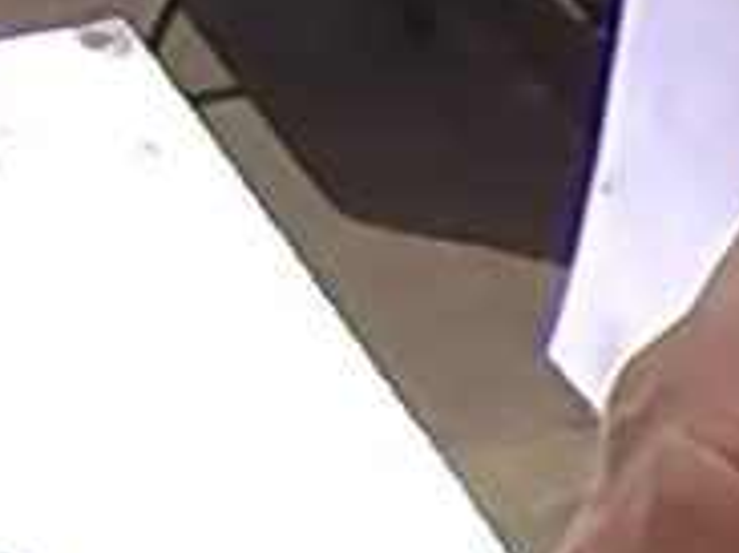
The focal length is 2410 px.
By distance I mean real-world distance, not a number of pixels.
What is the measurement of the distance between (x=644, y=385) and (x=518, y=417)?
4.595ft

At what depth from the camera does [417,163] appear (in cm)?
202.9

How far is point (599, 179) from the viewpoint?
1.78 meters

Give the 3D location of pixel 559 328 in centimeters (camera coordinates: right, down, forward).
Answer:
(13.8, 3.8, 174.6)

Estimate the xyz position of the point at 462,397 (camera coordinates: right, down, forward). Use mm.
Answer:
(67, 88, 1737)

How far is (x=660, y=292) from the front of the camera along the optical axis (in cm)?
171.0

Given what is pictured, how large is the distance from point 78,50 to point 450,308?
1.10 meters

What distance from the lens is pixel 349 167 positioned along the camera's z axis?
204.0 centimetres

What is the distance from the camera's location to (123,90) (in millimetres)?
705

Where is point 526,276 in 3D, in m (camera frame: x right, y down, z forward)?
(0.121, 0.000, 1.846)

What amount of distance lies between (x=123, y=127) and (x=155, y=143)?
1.3 cm

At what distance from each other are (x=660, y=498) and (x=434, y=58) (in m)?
1.87

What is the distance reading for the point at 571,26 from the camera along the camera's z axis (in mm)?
2112

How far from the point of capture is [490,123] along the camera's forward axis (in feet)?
6.73

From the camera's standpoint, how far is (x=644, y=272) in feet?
5.69

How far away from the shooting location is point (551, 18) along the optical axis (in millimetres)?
2151
